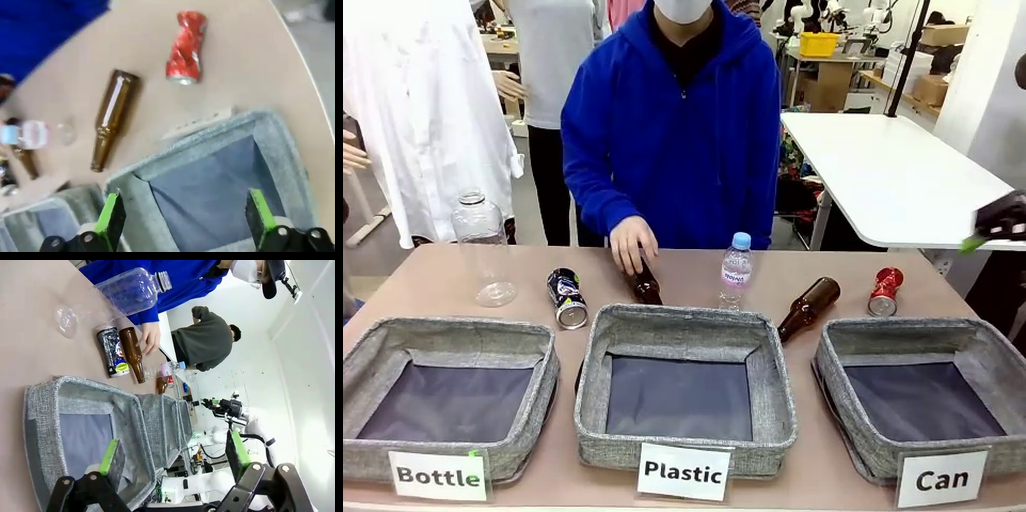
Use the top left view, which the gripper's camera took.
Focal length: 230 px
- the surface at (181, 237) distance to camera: 37.3 centimeters.
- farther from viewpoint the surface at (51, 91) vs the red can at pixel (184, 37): The surface at (51, 91).
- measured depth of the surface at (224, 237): 34.6 centimeters.
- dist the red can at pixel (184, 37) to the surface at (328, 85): 109.2 centimeters.
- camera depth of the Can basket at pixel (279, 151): 30.5 centimeters.
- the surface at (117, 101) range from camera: 38.1 centimeters.
